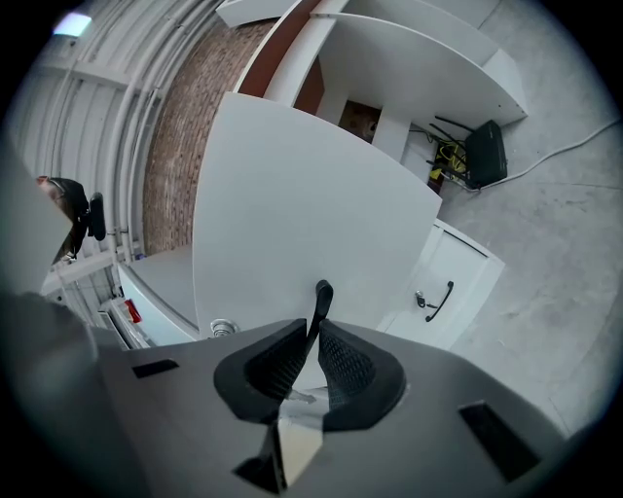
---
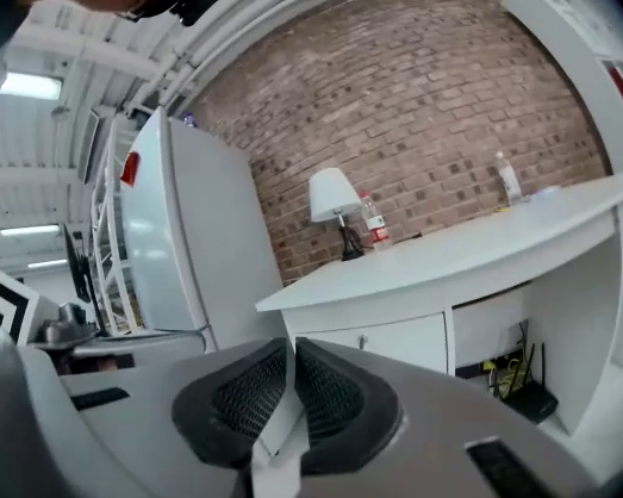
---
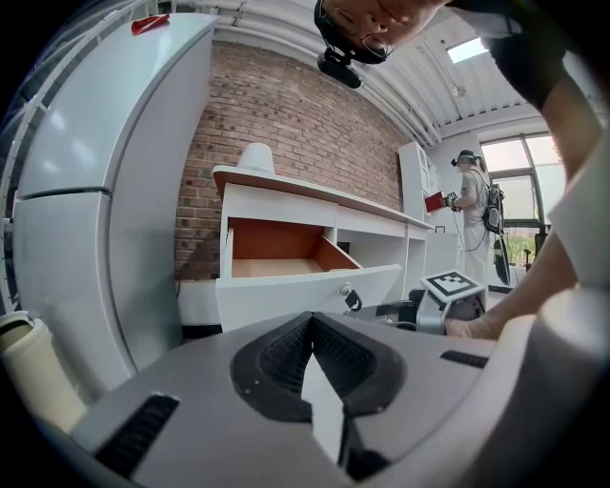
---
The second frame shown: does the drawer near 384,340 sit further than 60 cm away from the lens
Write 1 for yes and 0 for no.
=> 0
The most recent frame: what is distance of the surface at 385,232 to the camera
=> Roughly 59.4 cm.
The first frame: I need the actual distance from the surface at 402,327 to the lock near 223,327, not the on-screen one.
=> Roughly 39.7 cm.
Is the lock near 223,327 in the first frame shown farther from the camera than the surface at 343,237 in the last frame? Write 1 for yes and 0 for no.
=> 0
